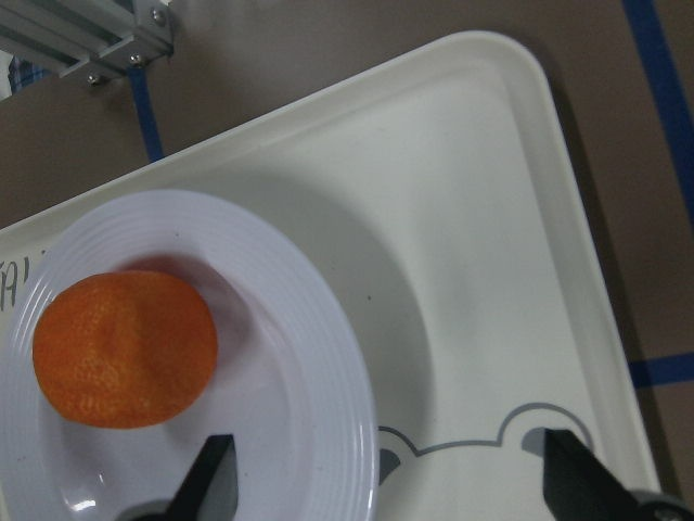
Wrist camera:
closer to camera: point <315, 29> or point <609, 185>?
Point <609, 185>
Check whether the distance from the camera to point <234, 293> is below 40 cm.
Yes
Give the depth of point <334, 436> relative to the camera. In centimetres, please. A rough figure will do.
Approx. 21 cm
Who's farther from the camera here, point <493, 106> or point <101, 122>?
Point <101, 122>
